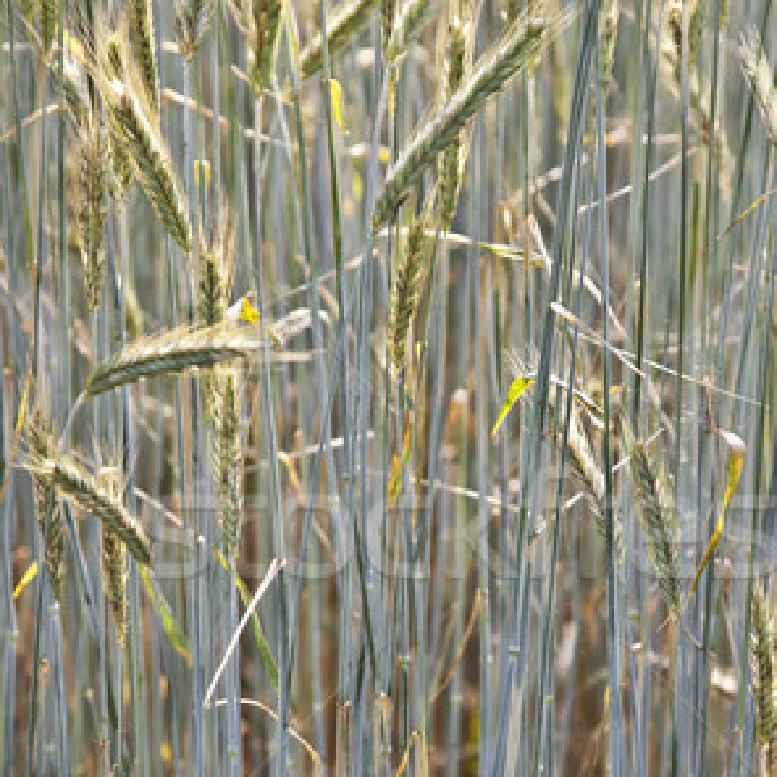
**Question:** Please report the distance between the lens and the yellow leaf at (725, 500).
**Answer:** Somewhere near 0.899 m.

